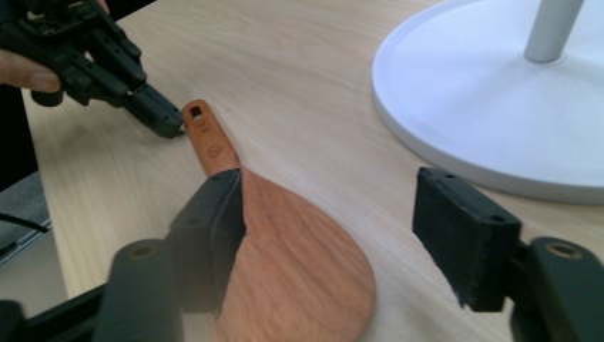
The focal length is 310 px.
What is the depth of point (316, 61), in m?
0.271
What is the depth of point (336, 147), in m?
0.198
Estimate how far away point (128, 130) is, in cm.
27.5
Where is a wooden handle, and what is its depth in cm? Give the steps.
Pixel: (214, 150)
Opposite edges: (194, 145), (223, 130)
Size in the image = √((223 − 194)² + (145 − 130)²) = 33 px
Actual size ≈ 2.3 cm
Depth = focal length × actual size / size in the image = 310 × 2.3 / 33 = 21.6 cm
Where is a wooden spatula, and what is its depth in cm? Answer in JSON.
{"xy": [301, 298], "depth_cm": 13.5}
